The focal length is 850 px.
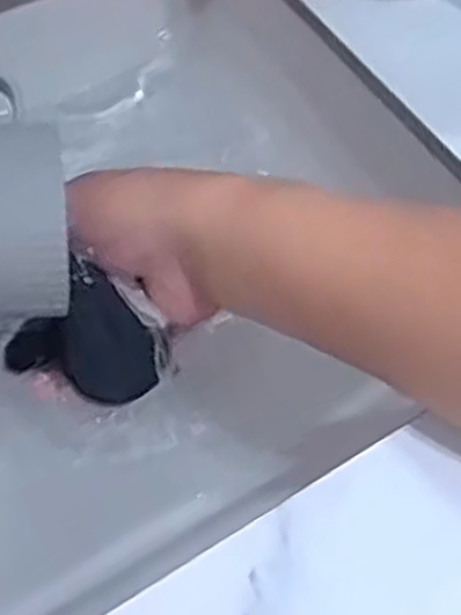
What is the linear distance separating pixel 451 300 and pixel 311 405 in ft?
0.367

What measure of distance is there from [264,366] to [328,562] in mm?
129

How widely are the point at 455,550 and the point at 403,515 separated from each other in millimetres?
21

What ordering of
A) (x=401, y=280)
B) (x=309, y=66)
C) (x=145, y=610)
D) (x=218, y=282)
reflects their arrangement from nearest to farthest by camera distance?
(x=145, y=610) → (x=401, y=280) → (x=218, y=282) → (x=309, y=66)

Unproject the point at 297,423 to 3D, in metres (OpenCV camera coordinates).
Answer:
(0.031, 0.054, 0.398)

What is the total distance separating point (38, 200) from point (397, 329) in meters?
0.147

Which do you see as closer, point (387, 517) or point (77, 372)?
point (387, 517)

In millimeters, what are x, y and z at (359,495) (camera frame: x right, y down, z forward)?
(47, 68, 309)

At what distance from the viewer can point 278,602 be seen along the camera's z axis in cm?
29.0

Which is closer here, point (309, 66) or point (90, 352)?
point (90, 352)

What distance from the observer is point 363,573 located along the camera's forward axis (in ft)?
0.971

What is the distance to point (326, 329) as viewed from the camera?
0.335 m

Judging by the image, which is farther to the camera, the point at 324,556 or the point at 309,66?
the point at 309,66

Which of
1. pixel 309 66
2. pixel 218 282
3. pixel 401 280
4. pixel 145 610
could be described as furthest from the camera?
pixel 309 66

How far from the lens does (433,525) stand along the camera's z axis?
12.09 inches

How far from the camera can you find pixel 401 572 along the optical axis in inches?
11.71

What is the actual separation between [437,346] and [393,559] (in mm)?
78

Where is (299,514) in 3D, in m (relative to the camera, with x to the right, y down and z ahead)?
(0.025, 0.074, 0.304)

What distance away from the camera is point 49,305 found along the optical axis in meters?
0.346

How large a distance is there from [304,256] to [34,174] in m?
0.111

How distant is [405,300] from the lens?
0.315 meters

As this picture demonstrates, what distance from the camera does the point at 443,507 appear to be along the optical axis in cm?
31.1

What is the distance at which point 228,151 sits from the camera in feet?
1.653
